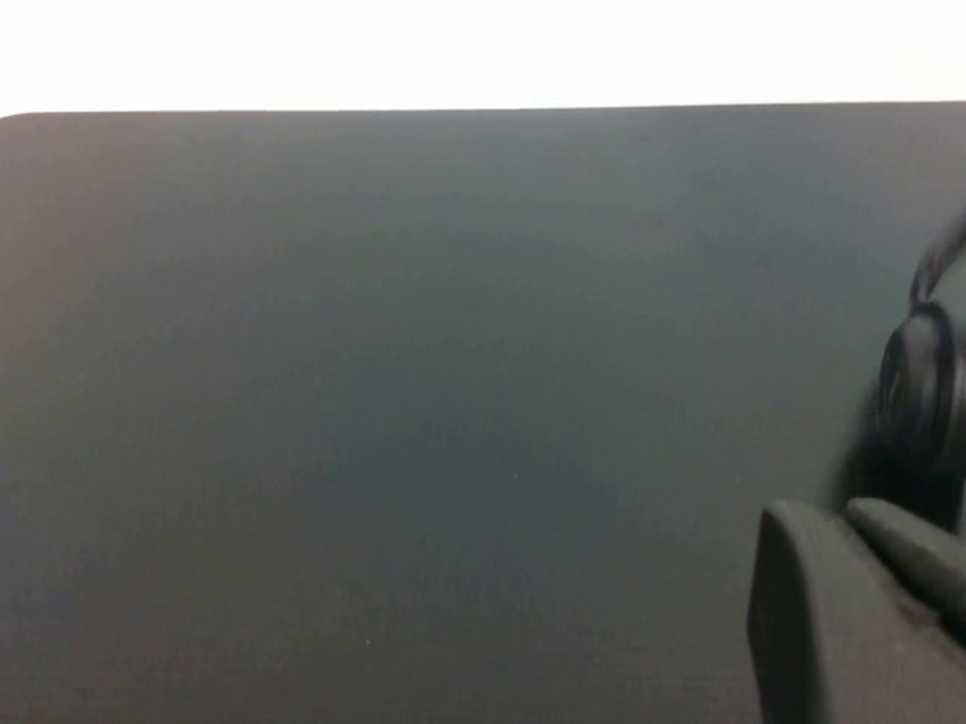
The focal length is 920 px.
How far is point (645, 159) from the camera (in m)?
0.480
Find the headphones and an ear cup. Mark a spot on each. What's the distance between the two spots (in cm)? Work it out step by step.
Headphones: at (921, 418), depth ≈ 26.8 cm
Ear cup: at (916, 376), depth ≈ 27.1 cm
Offset in the image plane ≈ 1.2 cm
Depth offset = 27.1 - 26.8 = 0.3 cm
Distance = √(offset in the image plane² + depth offset²) = √(1.2² + 0.3²) = 1.2 cm
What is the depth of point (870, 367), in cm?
33.1
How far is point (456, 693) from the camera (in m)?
0.248
